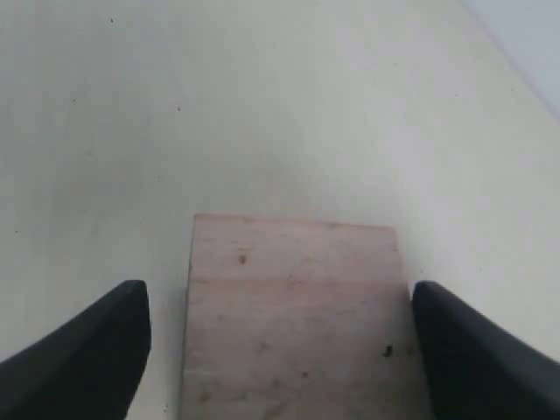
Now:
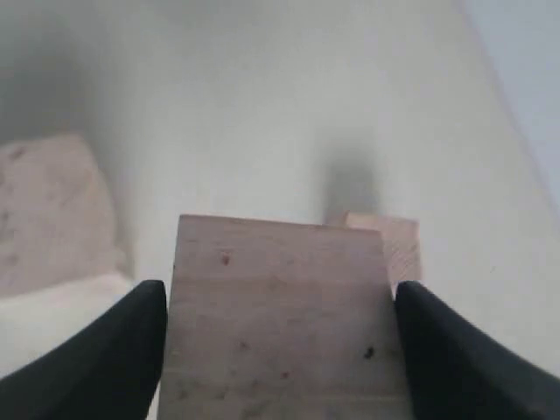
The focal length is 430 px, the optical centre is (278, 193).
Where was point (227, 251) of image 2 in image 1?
moved
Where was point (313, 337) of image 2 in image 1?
moved
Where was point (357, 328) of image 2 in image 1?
moved
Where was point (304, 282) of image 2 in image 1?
moved
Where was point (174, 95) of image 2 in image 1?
[34, 172]
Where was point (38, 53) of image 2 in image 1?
out of view
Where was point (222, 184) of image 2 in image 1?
hidden
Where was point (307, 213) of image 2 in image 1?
hidden
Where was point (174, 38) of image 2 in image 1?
[42, 86]
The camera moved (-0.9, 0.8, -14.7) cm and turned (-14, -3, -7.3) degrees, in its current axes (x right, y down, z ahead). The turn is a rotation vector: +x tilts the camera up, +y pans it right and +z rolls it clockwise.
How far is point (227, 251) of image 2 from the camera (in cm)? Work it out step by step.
Same point in image 1: it moved, so can't triangulate
Depth ~ 11.4 cm
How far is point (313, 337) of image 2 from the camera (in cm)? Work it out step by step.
Same point in image 1: it moved, so can't triangulate
Depth ~ 10.6 cm
